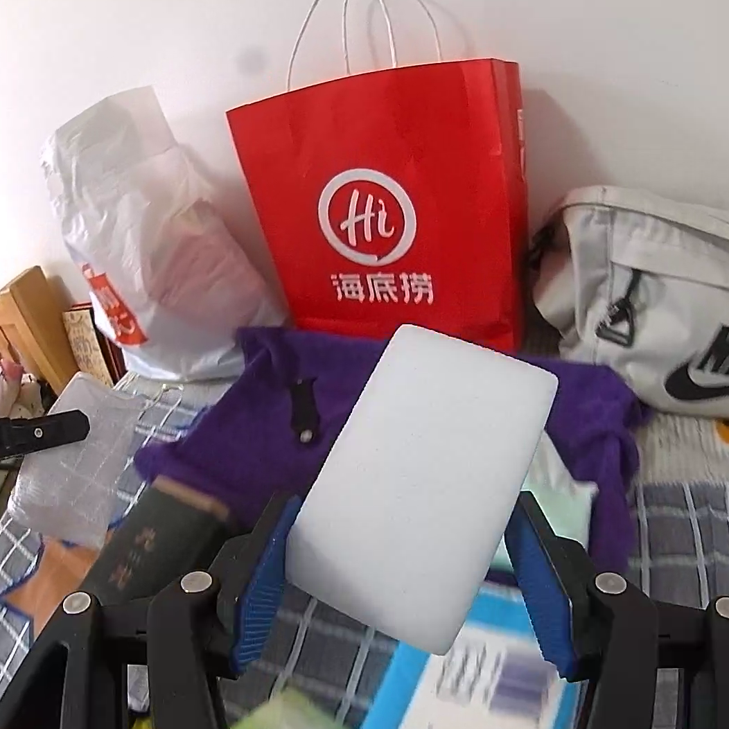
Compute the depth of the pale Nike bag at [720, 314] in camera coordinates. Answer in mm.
about 258 millimetres

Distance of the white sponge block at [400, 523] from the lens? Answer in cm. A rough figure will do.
about 10 centimetres

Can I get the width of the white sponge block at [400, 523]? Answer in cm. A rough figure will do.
about 5 centimetres

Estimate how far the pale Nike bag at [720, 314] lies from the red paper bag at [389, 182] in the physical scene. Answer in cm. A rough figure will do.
about 27 centimetres

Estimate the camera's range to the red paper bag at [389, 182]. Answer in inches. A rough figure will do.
about 12 inches

